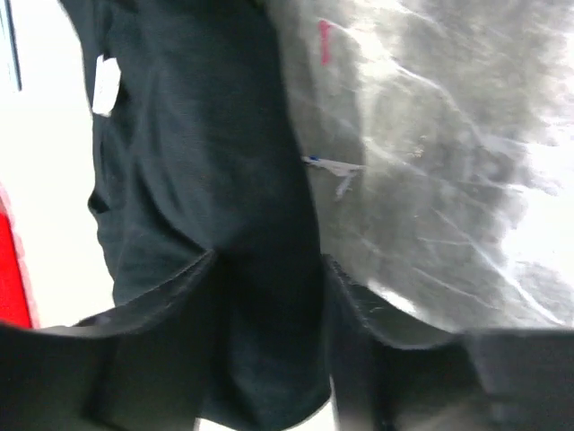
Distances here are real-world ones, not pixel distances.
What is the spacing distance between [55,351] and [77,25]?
0.22 metres

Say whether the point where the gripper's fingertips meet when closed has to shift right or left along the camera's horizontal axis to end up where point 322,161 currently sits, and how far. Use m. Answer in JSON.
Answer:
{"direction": "right", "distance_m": 0.022}

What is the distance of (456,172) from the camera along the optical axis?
123 millimetres

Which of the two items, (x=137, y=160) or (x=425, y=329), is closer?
(x=425, y=329)

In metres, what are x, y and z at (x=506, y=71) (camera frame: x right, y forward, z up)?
(0.069, 0.109, 0.046)

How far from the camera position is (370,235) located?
0.15 meters

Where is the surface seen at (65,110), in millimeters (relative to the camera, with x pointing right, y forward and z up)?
(-168, 265, 82)

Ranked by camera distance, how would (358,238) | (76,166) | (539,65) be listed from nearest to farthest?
(539,65) → (358,238) → (76,166)

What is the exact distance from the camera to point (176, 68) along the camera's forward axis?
12.5cm

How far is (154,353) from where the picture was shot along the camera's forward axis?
73 millimetres

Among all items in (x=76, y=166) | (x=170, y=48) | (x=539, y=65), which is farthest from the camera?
(x=76, y=166)

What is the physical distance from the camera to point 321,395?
14.8cm

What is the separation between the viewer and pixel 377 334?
0.07 meters

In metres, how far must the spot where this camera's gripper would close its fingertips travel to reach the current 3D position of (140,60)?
0.11

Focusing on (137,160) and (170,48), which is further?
(137,160)

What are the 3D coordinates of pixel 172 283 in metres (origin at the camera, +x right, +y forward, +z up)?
(-0.033, 0.104, -0.019)

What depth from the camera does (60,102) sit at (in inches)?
10.51

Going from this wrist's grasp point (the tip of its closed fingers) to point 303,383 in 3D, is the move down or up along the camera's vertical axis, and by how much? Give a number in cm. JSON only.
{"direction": "down", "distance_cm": 5.0}

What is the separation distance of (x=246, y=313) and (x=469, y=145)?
10.2 cm

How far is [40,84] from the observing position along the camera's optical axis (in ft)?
0.92

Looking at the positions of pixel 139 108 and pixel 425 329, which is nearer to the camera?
pixel 425 329

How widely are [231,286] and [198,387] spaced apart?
38 mm

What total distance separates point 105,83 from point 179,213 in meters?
0.10

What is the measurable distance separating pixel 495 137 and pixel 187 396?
0.12 metres

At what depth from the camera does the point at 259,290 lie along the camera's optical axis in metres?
0.13

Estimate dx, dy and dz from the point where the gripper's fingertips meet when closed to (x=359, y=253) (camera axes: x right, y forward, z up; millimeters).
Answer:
(38, 3, 2)

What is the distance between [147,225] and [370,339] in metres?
0.12
